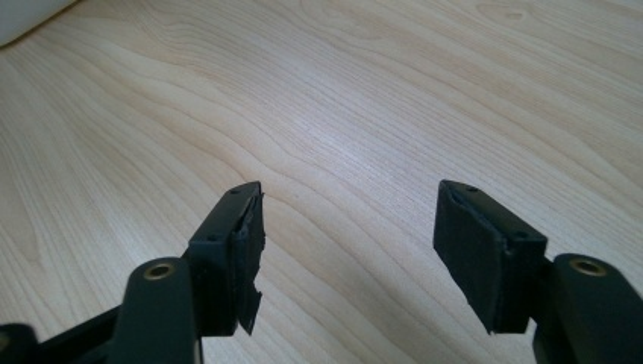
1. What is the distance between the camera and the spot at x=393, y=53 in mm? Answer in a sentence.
I'd say 209 millimeters.
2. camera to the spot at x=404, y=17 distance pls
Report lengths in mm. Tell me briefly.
Depth: 222 millimeters.
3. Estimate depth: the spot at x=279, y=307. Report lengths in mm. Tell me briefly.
Depth: 149 millimeters.
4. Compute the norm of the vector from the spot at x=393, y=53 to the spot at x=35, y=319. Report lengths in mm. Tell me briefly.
About 242 millimeters apart.
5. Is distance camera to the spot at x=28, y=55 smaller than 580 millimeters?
yes
